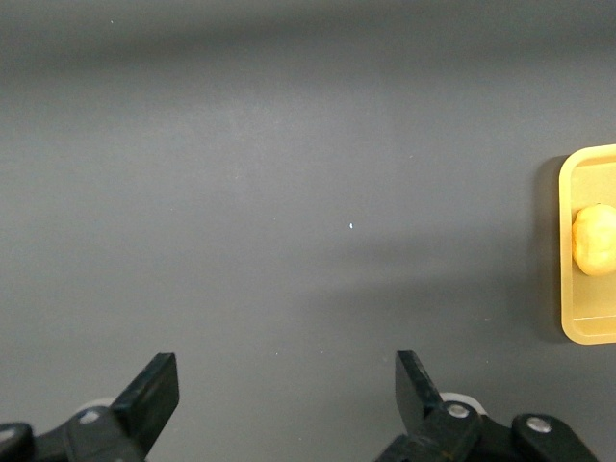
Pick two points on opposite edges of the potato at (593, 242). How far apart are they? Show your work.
Real span ≈ 9.0 cm
Opposite edges: (593, 205), (593, 275)
Apparent span = 275 - 205 = 70 px
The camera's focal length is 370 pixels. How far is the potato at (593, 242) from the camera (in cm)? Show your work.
Depth = focal length × real span / apparent span = 370 × 9.0 / 70 = 47.6 cm
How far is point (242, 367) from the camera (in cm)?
56.5
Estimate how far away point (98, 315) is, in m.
0.562
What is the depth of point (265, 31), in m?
0.485
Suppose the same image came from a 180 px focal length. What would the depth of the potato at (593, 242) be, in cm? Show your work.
Depth = focal length × real span / apparent span = 180 × 9.0 / 70 = 23.1 cm
